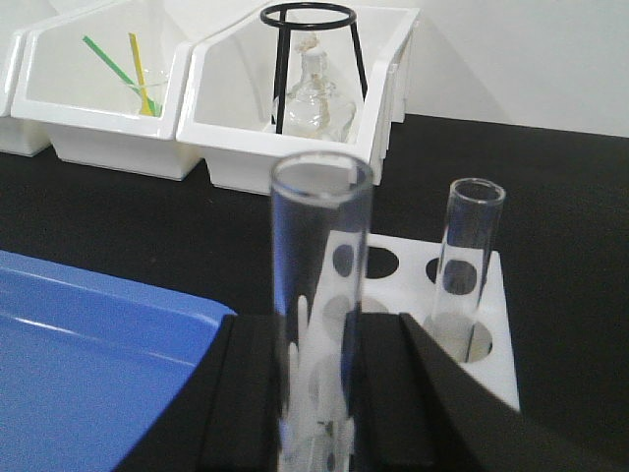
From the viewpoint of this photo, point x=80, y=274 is 29cm away.
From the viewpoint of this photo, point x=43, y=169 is 46cm away.
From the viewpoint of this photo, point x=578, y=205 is 41cm away.
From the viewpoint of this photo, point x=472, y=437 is 7cm away.
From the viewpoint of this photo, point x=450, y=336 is 17cm away.
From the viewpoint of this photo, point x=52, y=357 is 28cm away.
